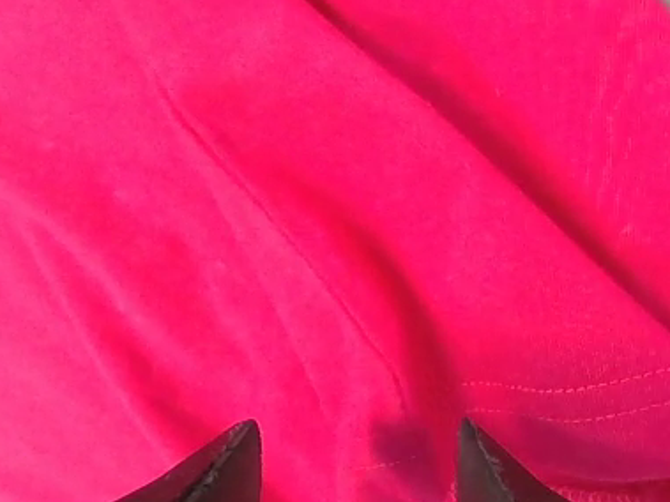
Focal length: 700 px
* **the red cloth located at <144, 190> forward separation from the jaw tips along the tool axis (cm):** 7.5
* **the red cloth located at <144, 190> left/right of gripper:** left
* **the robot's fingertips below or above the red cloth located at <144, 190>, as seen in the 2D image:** below
